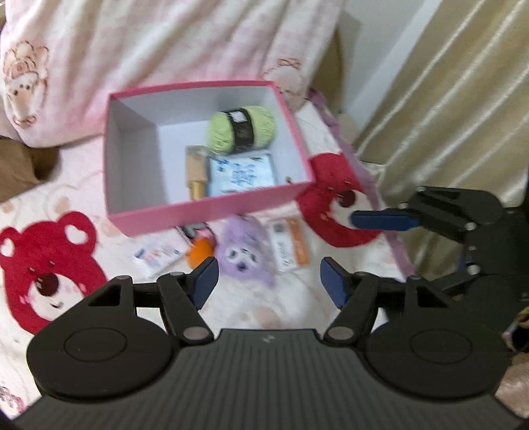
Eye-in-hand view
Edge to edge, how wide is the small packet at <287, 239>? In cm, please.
5.7 cm
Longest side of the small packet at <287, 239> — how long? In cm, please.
8.6 cm
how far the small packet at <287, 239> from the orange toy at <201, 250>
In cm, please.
13.7 cm
